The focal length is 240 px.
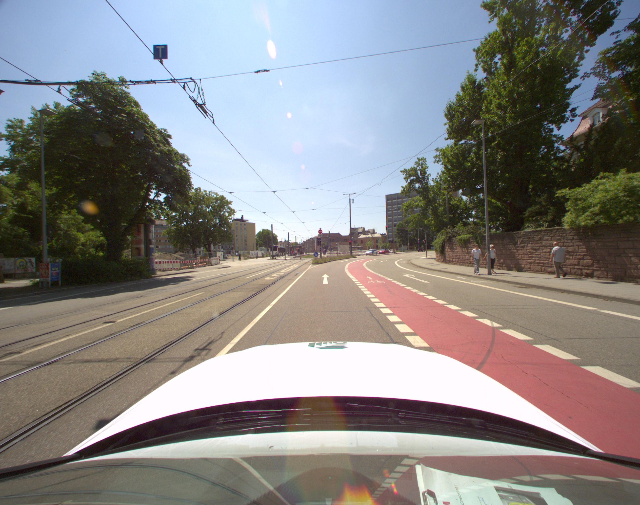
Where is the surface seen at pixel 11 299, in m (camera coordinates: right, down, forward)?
(-12.77, 1.94, 9.77)

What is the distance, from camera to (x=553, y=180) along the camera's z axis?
1491 cm

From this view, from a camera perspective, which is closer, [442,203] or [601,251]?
[601,251]

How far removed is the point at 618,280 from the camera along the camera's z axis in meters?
9.37

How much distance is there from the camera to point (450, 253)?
22430mm

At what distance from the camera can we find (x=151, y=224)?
19.0m

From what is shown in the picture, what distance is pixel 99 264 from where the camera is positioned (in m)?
14.5

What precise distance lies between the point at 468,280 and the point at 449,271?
404 centimetres

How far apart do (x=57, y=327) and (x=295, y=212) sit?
20.3m

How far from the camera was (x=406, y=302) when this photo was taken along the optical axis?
7.15 metres

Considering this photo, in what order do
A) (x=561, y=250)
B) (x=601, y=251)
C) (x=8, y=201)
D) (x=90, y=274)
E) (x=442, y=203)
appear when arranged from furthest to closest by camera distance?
(x=442, y=203) > (x=8, y=201) > (x=90, y=274) > (x=561, y=250) > (x=601, y=251)

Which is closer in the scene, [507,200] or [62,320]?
[62,320]

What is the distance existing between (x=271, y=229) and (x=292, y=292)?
138 ft

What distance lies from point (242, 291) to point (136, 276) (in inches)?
456

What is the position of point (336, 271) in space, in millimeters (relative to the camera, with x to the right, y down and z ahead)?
(903, 1574, 18472)

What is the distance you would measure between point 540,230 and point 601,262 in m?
3.14

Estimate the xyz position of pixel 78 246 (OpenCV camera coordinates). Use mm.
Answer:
(-21990, -358, 21438)

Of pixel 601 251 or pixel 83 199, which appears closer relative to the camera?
pixel 601 251

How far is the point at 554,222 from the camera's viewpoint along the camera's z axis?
1366cm

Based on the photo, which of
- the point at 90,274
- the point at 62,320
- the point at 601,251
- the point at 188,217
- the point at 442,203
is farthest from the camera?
the point at 188,217

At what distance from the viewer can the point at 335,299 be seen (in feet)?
25.8

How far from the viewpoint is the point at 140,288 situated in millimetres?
11919

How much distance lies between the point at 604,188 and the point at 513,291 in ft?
19.4
